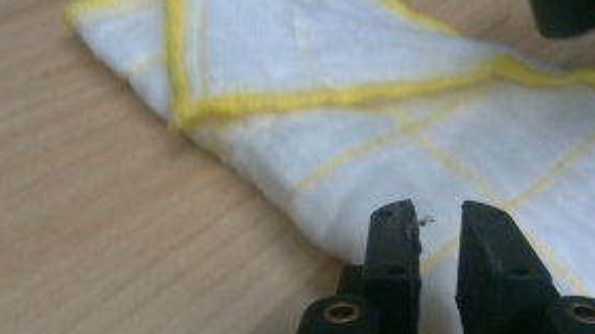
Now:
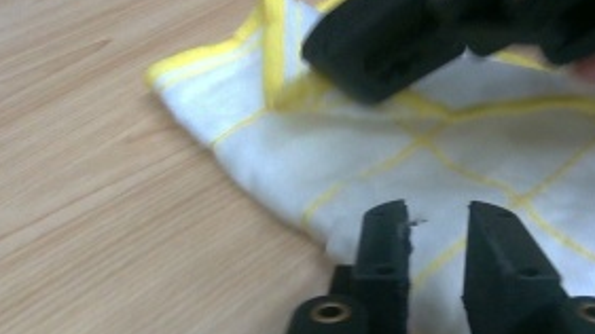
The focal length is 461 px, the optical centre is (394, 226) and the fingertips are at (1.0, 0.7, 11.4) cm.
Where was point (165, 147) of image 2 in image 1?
[83, 80]
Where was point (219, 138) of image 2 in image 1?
[135, 69]
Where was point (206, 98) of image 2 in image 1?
[124, 34]
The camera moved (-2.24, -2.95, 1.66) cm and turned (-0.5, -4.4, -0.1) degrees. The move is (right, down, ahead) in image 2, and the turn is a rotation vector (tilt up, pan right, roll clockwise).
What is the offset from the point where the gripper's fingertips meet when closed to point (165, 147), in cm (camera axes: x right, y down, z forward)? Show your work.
Same point in image 1: (83, 80)
Lens distortion: small
Corrected for the turn = (83, 80) rotated by (0.5, 4.4, 0.1) degrees = (132, 82)
Disparity in y = 82 - 147 = -65 px
Pixels from centre = 82 - 226 = -144 px
Depth = (focal length × move down - pixels from centre × move ahead) / disparity = (461 × (-2.95) - (-144) × 1.66) / (-65) = (-1359.95 - (-239.04)) / (-65) = -1120.91 / (-65) = 17.2 cm
Right of the camera = (x - centre x) × depth / focal length = (165 - 394) × 17.2 / 461 = -8.5 cm
Down from the camera = (y - centre y) × depth / focal length = (147 - 226) × 17.2 / 461 = -2.9 cm
From the fingertips = (right, down, depth) - fingertips = (-8.5, -2.9, 17.2) - (1.0, 0.7, 11.4) = (-9.5, -3.6, 5.8) cm
Between the fingers? no
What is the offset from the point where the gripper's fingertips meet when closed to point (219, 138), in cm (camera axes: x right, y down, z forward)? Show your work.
Same point in image 1: (135, 69)
Lens distortion: small
Corrected for the turn = (135, 69) rotated by (0.5, 4.4, 0.1) degrees = (179, 70)
Disparity in y = 70 - 138 = -68 px
Pixels from centre = 70 - 226 = -156 px
Depth = (focal length × move down - pixels from centre × move ahead) / disparity = (461 × (-2.95) - (-156) × 1.66) / (-68) = (-1359.95 - (-258.96)) / (-68) = -1100.99 / (-68) = 16.2 cm
Right of the camera = (x - centre x) × depth / focal length = (219 - 394) × 16.2 / 461 = -6.1 cm
Down from the camera = (y - centre y) × depth / focal length = (138 - 226) × 16.2 / 461 = -3.1 cm
From the fingertips = (right, down, depth) - fingertips = (-6.1, -3.1, 16.2) - (1.0, 0.7, 11.4) = (-7.1, -3.8, 4.8) cm
Between the fingers? no
